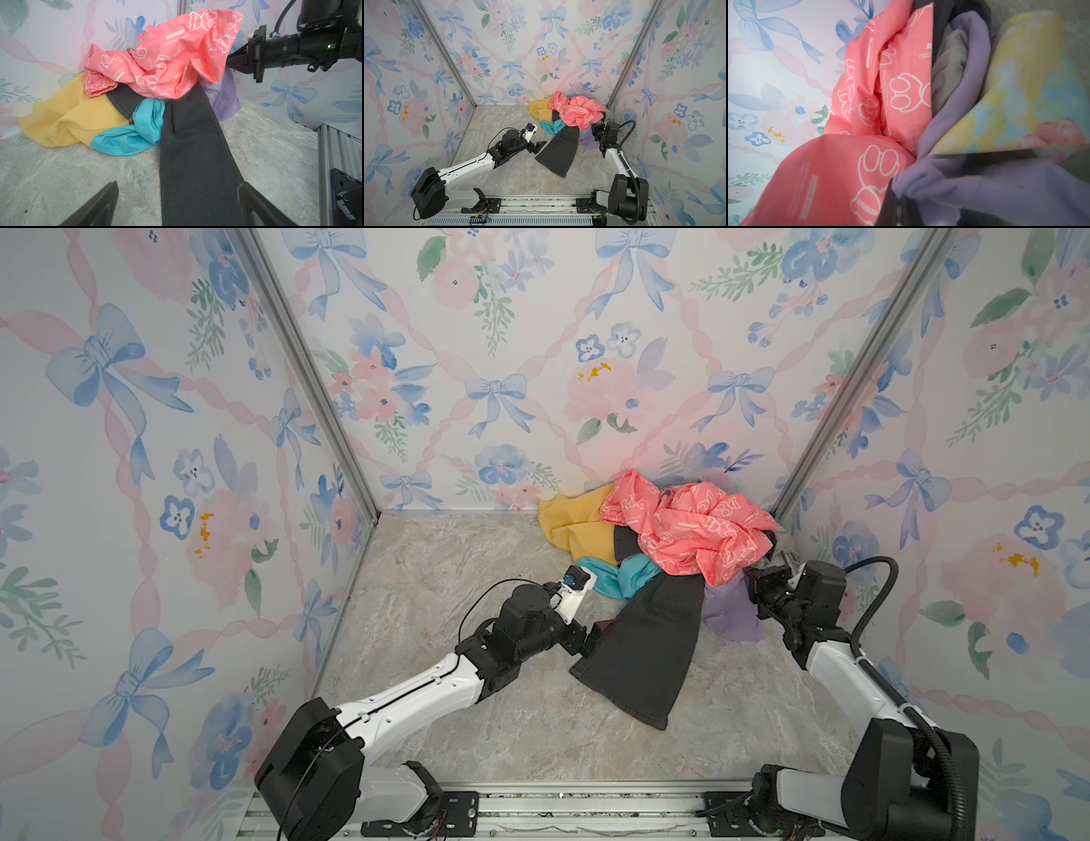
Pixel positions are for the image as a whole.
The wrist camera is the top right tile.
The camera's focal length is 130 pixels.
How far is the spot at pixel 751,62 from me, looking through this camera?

12.2 inches

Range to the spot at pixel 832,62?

14.8 inches

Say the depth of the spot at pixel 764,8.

10.6 inches

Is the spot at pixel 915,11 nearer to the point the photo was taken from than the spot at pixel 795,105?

yes

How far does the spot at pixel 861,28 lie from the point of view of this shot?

13.9 inches

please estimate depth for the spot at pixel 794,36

12.3 inches

